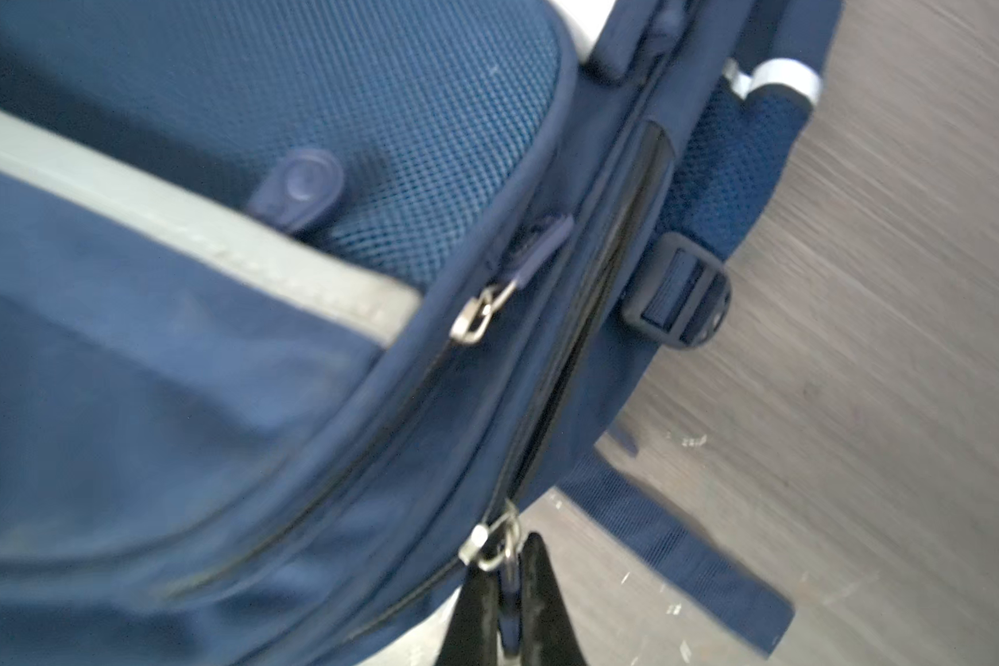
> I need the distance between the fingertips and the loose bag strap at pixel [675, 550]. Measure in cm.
About 12.2 centimeters
